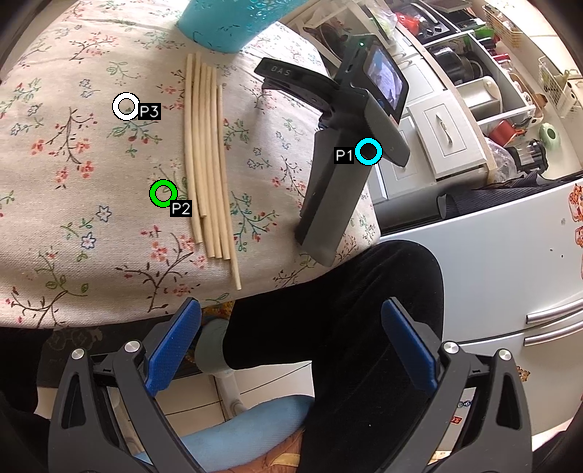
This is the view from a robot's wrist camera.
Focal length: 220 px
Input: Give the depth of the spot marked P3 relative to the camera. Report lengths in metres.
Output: 0.11 m
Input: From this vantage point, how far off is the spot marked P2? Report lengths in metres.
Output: 0.13 m
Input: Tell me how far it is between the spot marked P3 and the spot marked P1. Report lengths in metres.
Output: 0.19 m
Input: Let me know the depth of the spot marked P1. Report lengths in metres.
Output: 0.17 m
